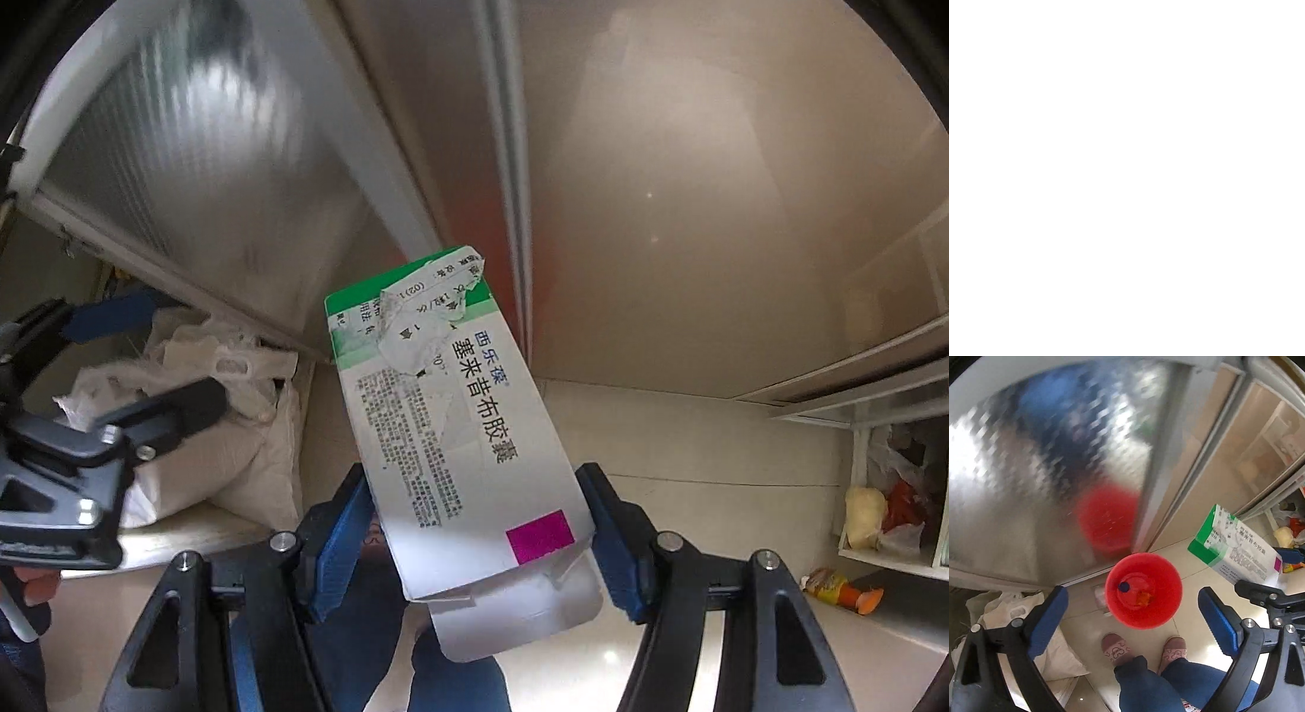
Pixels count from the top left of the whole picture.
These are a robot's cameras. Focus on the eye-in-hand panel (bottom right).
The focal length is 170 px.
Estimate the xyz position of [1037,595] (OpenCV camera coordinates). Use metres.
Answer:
(-0.287, 0.194, 0.455)

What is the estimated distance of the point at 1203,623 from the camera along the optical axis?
22.30 inches

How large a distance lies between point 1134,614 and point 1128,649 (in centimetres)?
16.0

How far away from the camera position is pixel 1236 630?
0.057 m

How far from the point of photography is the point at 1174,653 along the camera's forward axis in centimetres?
48.5

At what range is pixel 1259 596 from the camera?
0.303 feet

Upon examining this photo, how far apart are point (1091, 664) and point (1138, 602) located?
0.325 m

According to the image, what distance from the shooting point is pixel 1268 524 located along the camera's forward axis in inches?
29.02

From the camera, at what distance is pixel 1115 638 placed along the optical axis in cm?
52.5

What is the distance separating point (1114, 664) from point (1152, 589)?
1.091 feet

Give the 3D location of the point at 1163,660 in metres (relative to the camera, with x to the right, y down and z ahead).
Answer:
(0.133, 0.476, 0.484)

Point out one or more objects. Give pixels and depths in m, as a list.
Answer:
- small blue cap (1123, 586): 0.562 m
- red bin (1144, 591): 0.586 m

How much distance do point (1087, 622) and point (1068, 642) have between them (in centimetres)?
12.6

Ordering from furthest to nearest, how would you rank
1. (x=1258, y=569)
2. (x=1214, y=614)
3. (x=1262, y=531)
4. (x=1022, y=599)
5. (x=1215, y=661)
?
1. (x=1262, y=531)
2. (x=1215, y=661)
3. (x=1022, y=599)
4. (x=1258, y=569)
5. (x=1214, y=614)

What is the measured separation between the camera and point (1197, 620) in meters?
0.571

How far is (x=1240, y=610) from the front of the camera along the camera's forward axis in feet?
1.898

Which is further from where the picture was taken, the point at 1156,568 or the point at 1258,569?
the point at 1156,568

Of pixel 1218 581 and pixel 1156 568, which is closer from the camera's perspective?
pixel 1156 568
